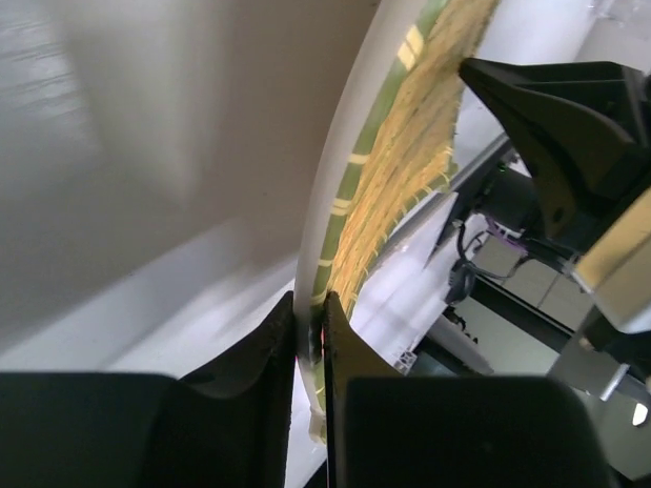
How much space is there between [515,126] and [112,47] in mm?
186

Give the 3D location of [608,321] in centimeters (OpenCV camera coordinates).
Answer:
(9.0, 2.5, 13.0)

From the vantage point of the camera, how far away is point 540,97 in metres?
0.192

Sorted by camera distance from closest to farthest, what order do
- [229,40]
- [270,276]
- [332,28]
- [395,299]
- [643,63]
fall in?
[229,40], [332,28], [270,276], [395,299], [643,63]

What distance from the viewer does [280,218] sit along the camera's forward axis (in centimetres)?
17.6

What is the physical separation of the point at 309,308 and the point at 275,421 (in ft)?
0.158

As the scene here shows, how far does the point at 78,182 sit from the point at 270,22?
0.219ft

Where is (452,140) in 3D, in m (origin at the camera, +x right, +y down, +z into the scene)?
(0.086, -0.070, 0.279)

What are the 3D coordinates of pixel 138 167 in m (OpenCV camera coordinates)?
(-0.048, -0.020, 0.106)

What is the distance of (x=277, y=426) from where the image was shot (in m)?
0.076

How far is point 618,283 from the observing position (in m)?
0.119

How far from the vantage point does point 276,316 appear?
0.381 ft

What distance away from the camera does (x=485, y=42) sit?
26.8 centimetres

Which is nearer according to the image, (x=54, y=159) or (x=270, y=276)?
(x=54, y=159)

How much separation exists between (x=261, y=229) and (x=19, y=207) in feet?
0.296

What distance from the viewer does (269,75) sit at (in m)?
0.126

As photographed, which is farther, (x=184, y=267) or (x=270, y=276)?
(x=270, y=276)

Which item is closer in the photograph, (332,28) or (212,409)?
(212,409)

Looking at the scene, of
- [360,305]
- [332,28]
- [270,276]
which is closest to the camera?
[332,28]

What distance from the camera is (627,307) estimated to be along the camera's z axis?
0.116 metres

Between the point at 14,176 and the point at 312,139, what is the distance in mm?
103

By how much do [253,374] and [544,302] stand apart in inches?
132.22

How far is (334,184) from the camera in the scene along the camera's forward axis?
9.8 cm
